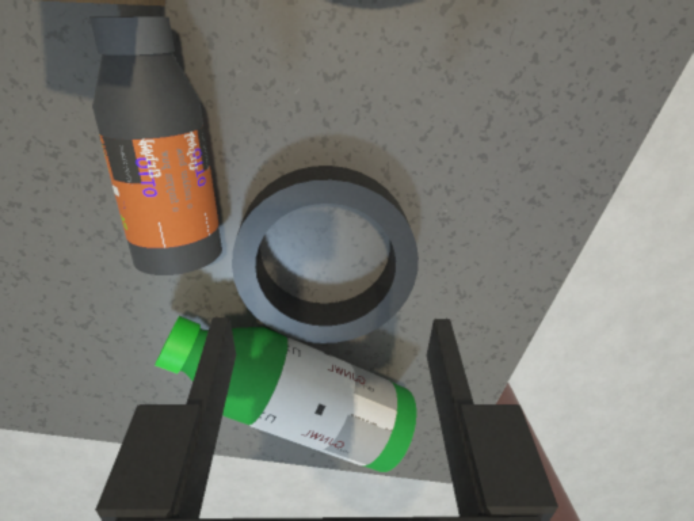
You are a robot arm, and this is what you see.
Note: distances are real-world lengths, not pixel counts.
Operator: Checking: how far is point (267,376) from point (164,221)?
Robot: 100 mm.
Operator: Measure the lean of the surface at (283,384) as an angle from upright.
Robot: 47 degrees.
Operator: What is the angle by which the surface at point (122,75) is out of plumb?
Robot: 66 degrees.
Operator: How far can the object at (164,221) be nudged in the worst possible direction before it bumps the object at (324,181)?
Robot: 6 mm.
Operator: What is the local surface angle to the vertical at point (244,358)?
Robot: 31 degrees.
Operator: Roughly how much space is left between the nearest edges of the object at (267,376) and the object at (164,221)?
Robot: 39 mm.
